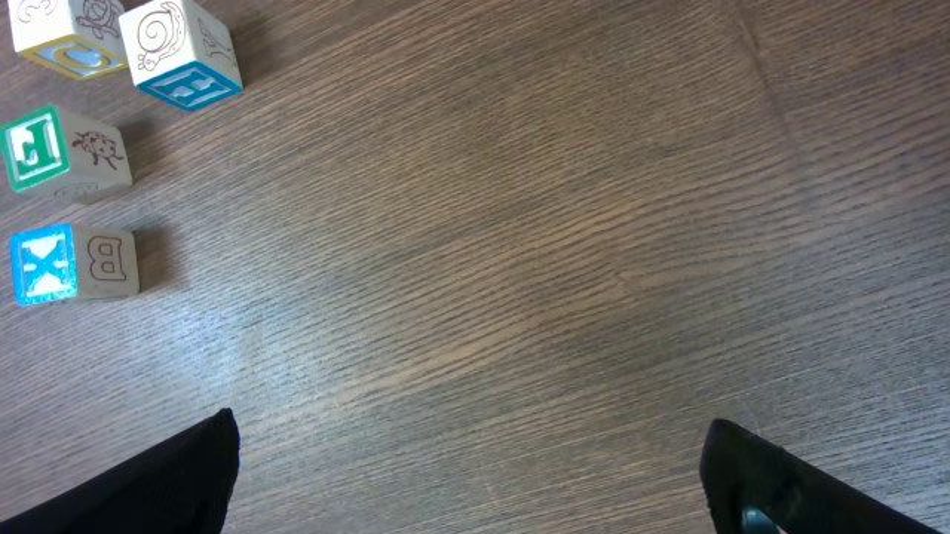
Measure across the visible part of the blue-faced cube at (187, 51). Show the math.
Physical size ≈ 4.2 cm
Edge pixels: (129, 69), (231, 39)
Size in the image = √((231 - 129)² + (69 - 39)²) = 106 px
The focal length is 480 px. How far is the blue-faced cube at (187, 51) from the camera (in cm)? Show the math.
Depth = focal length × physical size / size in the image = 480 × 4.2 / 106 = 19.0 cm
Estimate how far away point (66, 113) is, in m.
0.20
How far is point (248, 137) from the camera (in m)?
0.21
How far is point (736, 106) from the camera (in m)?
0.18
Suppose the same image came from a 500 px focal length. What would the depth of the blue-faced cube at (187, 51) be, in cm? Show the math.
Depth = focal length × physical size / size in the image = 500 × 4.2 / 106 = 19.8 cm
